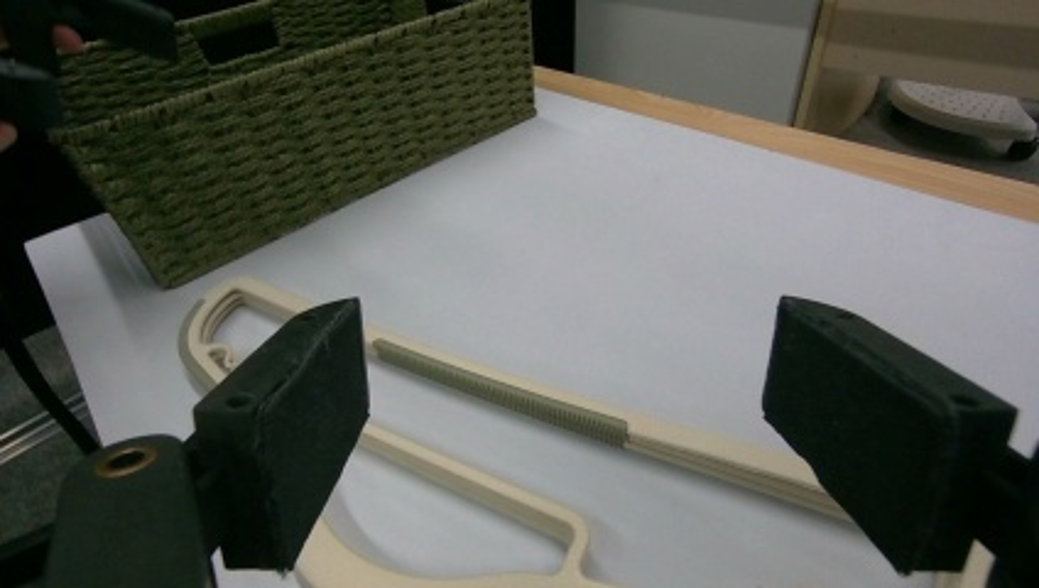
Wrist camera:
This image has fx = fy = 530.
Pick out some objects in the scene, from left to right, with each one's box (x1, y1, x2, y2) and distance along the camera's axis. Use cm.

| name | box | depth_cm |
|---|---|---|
| green woven basket | [51, 0, 534, 287] | 35.6 |
| beige plastic reacher grabber | [179, 279, 610, 588] | 21.9 |

